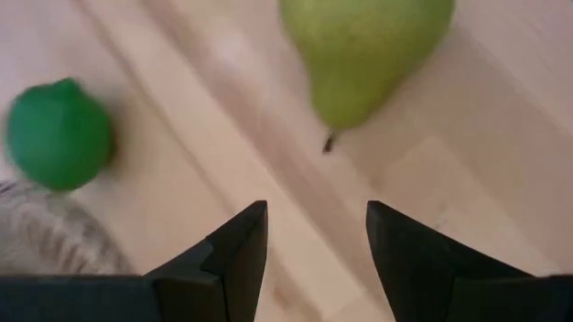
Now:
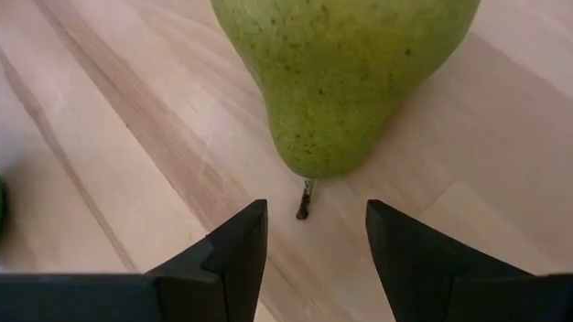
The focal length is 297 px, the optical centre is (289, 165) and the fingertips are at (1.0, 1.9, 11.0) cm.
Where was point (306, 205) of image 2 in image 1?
[329, 143]
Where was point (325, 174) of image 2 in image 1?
[344, 126]
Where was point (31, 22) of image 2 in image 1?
out of view
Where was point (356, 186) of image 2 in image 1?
[364, 134]
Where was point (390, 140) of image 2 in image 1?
[390, 103]
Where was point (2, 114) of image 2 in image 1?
[101, 63]
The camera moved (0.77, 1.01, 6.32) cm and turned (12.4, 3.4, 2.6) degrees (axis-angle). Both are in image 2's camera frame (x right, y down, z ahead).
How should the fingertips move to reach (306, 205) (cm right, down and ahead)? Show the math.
In image 1: (329, 143)
Lens distortion: small
Without the rotation = (329, 143) rotated by (-12.4, -3.4, -2.6) degrees = (312, 206)
Shift in x = 312 − 306 = 6 px, too small to triangulate
Depth ≈ 12.7 cm
Right of the camera = (x − centre x) × depth ÷ focal length = (306 − 289) × 12.7 ÷ 297 = 0.7 cm
Down from the camera = (y − centre y) × depth ÷ focal length = (205 − 165) × 12.7 ÷ 297 = 1.7 cm
Offset = (right, down, depth) − fingertips = (0.7, 1.7, 12.7) − (1.0, 1.9, 11.0) = (-0.3, -0.2, 1.7) cm
Would the fingertips close on that exact spot? no
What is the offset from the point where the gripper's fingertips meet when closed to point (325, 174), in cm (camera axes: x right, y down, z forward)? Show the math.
In image 1: (344, 126)
Lens distortion: small
Without the rotation = (344, 126) rotated by (-12.4, -3.4, -2.6) degrees = (325, 189)
Shift in y = 189 − 174 = 15 px
Pixels from centre = 189 − 165 = 24 px
Depth = (focal length × move down − pixels from centre × move ahead) ÷ shift = (297 × 1.01 − 24 × 6.32) ÷ 15 = (299.97 − 151.68) ÷ 15 = 148.29 ÷ 15 = 9.9 cm
Right of the camera = (x − centre x) × depth ÷ focal length = (325 − 289) × 9.9 ÷ 297 = 1.2 cm
Down from the camera = (y − centre y) × depth ÷ focal length = (174 − 165) × 9.9 ÷ 297 = 0.3 cm
Offset = (right, down, depth) − fingertips = (1.2, 0.3, 9.9) − (1.0, 1.9, 11.0) = (0.2, -1.6, -1.1) cm
Would the fingertips close on that exact spot? no
